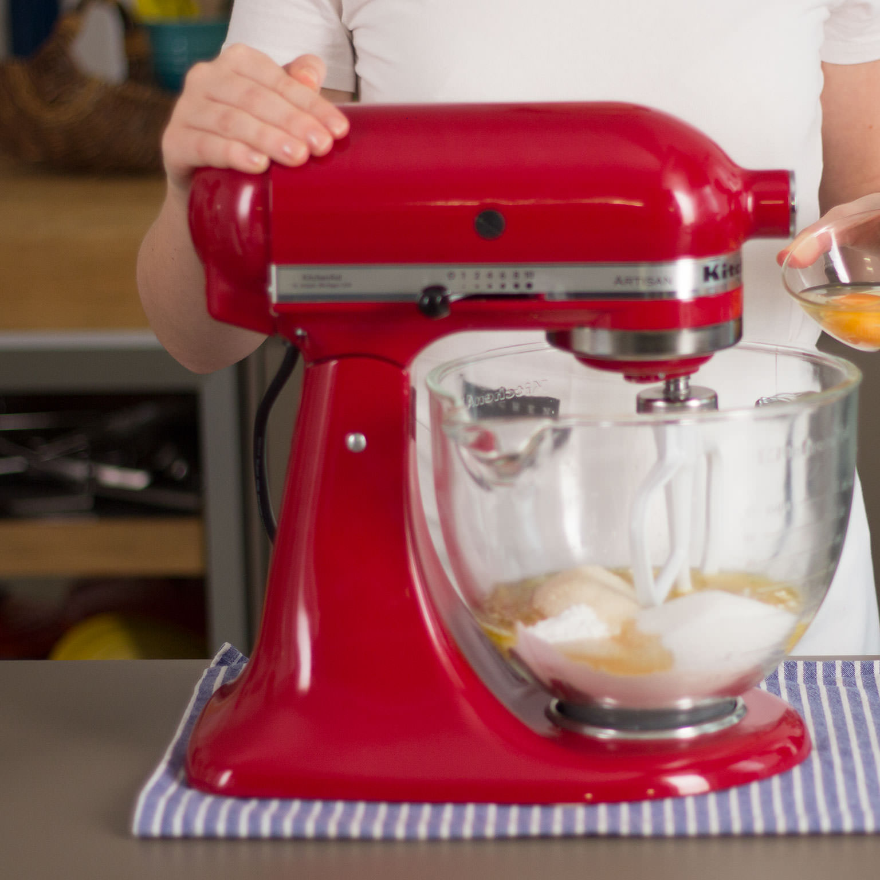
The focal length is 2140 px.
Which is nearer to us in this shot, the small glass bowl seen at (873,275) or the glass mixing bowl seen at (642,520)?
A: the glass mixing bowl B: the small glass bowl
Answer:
A
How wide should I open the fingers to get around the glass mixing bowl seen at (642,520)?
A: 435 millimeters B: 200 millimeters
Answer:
B
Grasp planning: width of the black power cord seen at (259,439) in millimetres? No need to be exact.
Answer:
7 millimeters
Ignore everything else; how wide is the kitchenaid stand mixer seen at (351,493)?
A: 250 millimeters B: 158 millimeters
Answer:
A
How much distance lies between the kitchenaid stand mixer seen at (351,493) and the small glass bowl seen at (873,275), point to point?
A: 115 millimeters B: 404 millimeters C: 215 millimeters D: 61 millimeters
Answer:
B
